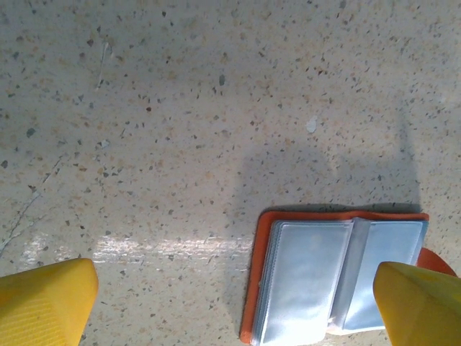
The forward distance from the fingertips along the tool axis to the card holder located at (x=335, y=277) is 75 millimeters.
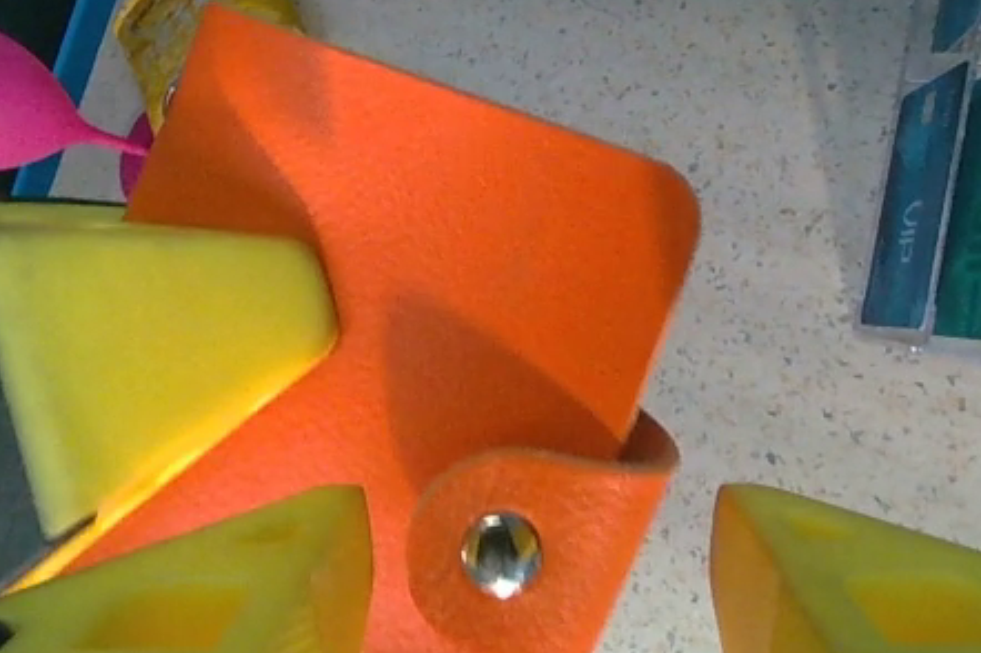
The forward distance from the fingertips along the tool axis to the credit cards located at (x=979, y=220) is 165 millimeters.
